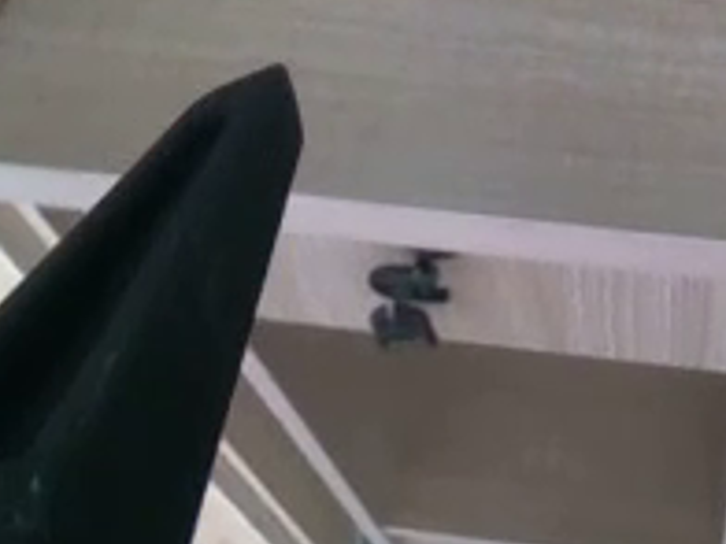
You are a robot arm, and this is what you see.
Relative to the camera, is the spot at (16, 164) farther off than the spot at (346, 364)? No.
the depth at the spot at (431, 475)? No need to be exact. Roughly 97 centimetres from the viewpoint.
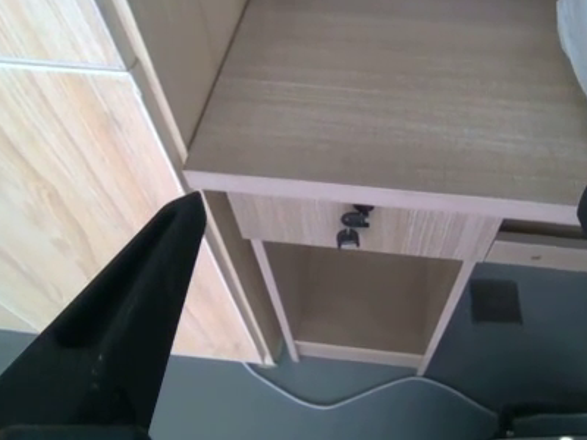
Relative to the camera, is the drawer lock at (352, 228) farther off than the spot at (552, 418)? No.
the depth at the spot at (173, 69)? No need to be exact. Roughly 44 centimetres from the viewpoint.
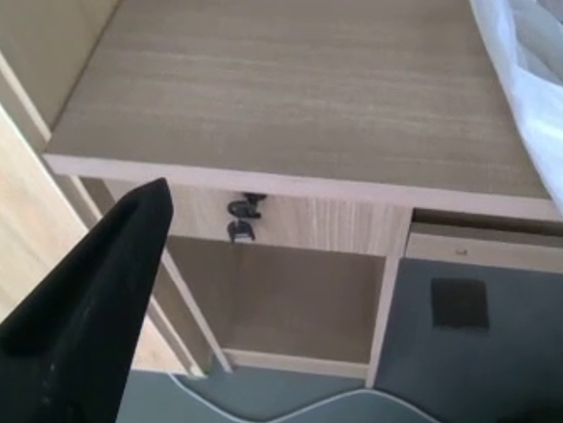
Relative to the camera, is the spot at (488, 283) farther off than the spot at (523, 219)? Yes.
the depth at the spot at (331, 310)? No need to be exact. Roughly 99 centimetres from the viewpoint.
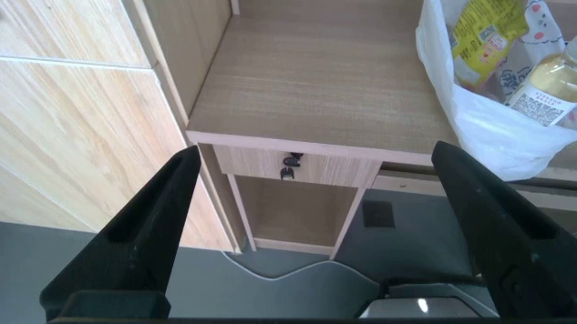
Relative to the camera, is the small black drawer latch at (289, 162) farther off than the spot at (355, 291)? No.
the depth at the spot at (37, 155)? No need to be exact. Roughly 58 centimetres from the viewpoint.
